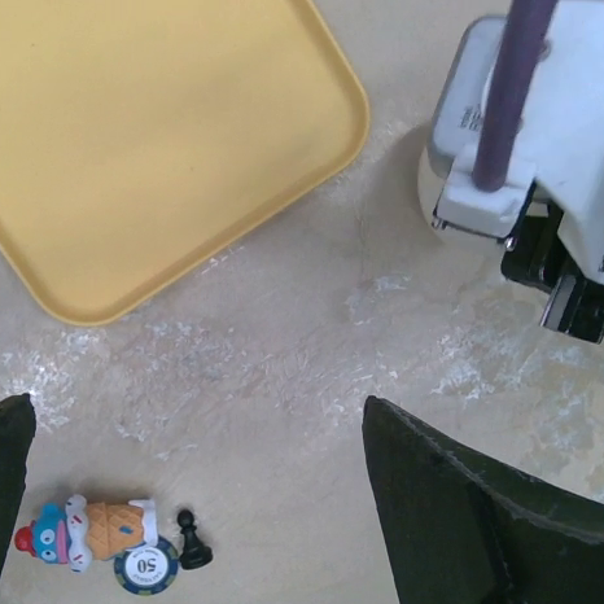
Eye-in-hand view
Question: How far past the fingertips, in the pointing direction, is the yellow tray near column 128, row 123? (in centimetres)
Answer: 21.2

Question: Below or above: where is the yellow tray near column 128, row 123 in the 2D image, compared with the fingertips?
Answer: above

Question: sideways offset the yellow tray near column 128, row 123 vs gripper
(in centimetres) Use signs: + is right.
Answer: -4.8

